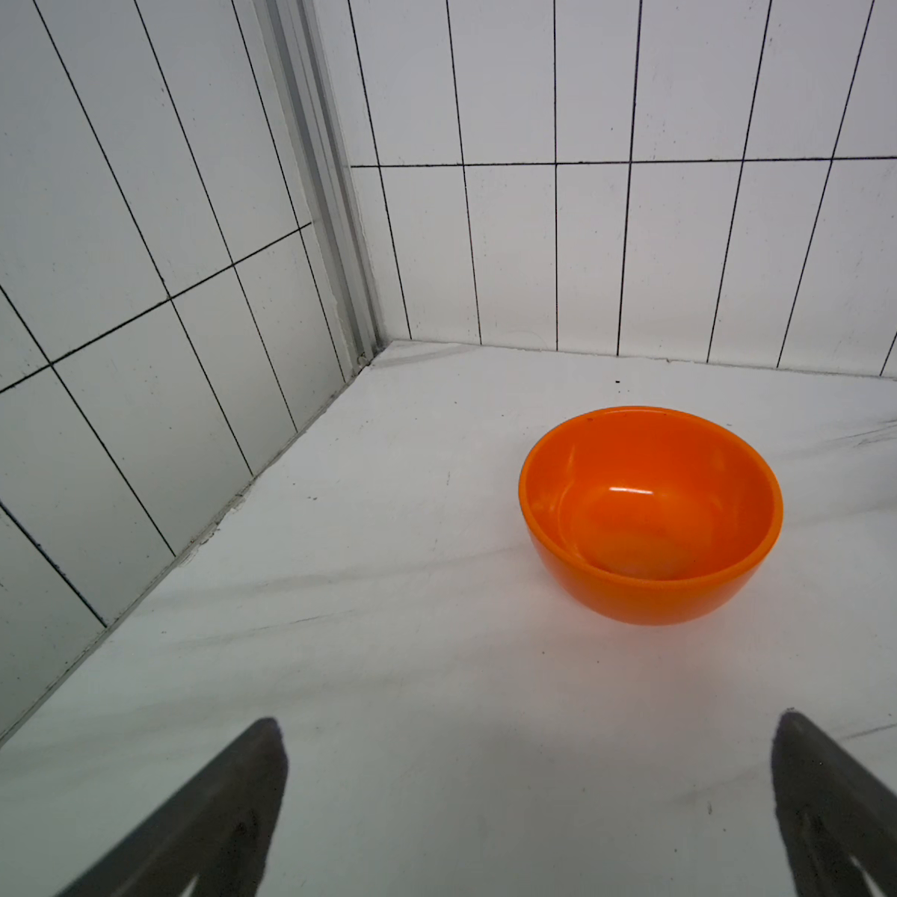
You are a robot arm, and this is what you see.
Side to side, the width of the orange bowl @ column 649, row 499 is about 109 mm.
